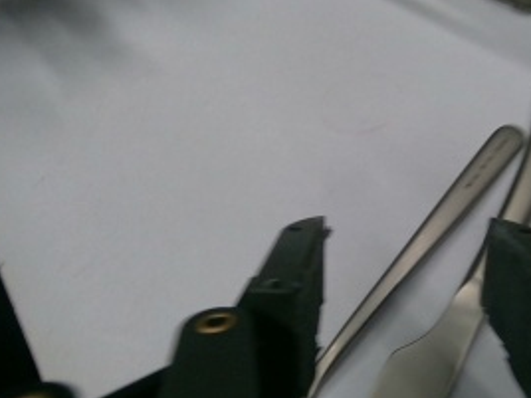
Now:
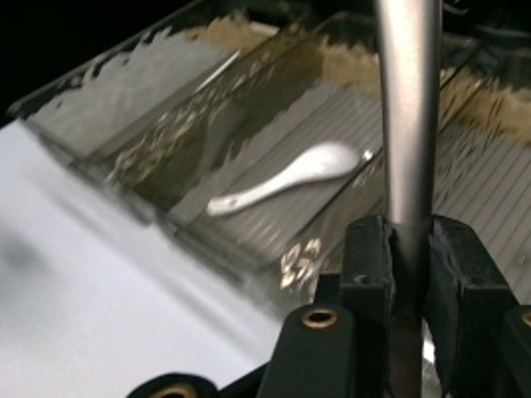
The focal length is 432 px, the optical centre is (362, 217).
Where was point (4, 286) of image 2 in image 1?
out of view
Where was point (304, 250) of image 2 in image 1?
out of view
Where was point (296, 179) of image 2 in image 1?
out of view
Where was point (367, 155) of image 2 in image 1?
out of view
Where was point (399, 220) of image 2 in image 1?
moved
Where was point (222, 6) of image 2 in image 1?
out of view
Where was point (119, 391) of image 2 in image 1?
[295, 64]
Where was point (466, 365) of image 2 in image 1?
on the gripper
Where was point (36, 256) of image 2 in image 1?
out of view
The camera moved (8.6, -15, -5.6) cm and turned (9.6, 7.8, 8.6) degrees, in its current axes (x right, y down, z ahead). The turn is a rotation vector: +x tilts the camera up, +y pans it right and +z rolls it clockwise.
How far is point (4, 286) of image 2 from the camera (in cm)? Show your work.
Same point in image 1: out of view, so can't triangulate
Depth by eye ≈ 36.0 cm
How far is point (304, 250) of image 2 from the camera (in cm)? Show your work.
Same point in image 1: out of view, so can't triangulate
Depth by eye ≈ 25.4 cm
